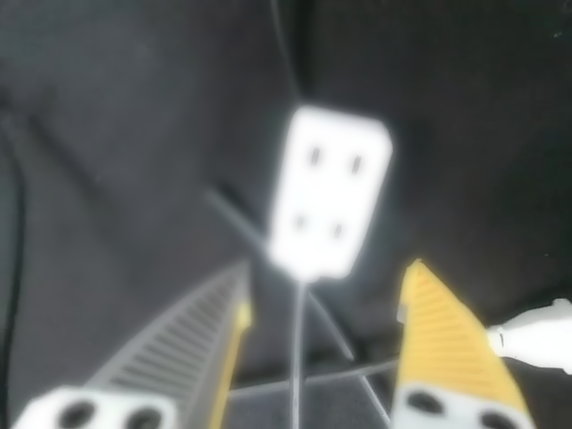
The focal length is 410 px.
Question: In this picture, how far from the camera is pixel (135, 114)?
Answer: 14.3 cm.

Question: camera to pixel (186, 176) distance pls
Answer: 14.7 cm.

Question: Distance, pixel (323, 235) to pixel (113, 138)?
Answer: 8.3 cm.

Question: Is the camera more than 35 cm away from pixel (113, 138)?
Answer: No.

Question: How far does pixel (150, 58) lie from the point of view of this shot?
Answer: 13.6 cm.

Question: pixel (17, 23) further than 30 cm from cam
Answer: No.

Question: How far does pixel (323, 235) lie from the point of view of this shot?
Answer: 12.6 cm.

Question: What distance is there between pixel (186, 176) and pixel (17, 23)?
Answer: 7.6 cm.

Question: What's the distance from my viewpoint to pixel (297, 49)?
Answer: 12.9 cm.

